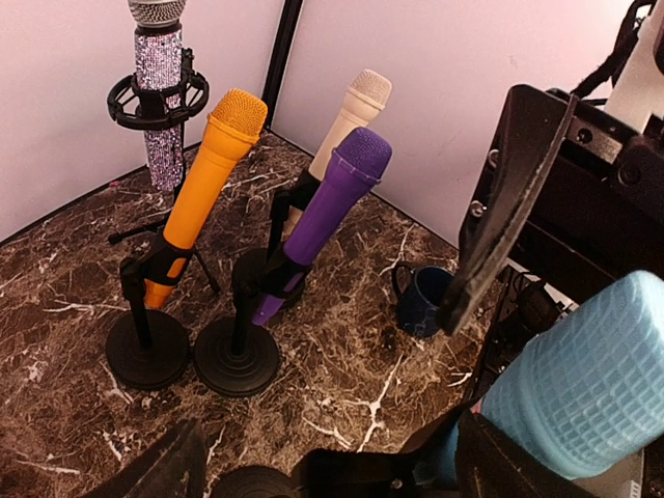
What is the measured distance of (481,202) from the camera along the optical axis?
0.400 feet

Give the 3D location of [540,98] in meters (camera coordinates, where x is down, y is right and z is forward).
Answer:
(-0.047, 0.067, 0.089)

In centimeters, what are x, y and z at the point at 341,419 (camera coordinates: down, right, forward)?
(21.5, 2.3, 41.8)

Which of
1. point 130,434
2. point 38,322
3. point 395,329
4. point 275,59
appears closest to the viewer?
point 130,434

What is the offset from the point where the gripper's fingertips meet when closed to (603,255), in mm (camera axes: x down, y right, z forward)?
(-52, 104, 14)

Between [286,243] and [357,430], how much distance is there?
0.849 ft

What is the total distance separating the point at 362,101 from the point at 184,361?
37.0 cm

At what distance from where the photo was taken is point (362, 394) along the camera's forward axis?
45.0 centimetres

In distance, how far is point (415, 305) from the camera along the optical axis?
0.50 metres

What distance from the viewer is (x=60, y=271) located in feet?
1.43

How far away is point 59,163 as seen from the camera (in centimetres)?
48.1

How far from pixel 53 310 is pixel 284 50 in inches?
29.33

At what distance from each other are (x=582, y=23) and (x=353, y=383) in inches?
28.09

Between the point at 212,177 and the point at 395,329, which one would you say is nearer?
the point at 212,177

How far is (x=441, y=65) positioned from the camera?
2.030ft

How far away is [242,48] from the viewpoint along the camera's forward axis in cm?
69.0

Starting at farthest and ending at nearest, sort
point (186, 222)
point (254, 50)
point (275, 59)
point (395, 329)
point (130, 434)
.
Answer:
point (275, 59) → point (254, 50) → point (395, 329) → point (130, 434) → point (186, 222)

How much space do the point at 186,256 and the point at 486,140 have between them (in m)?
0.61

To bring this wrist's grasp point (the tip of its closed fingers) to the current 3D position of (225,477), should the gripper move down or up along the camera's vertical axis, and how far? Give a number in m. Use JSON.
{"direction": "down", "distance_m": 0.196}

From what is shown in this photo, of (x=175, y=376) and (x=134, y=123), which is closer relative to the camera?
(x=134, y=123)

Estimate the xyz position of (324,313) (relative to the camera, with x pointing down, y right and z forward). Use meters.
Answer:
(0.094, 0.001, 0.525)

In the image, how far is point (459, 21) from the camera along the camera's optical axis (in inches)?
21.65

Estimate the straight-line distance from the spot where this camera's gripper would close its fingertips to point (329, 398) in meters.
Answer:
0.37

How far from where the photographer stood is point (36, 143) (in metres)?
0.42

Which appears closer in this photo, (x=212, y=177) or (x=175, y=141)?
(x=212, y=177)

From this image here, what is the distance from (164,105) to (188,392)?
0.32 m

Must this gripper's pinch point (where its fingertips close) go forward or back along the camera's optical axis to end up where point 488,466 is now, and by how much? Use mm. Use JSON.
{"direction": "back", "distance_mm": 22}
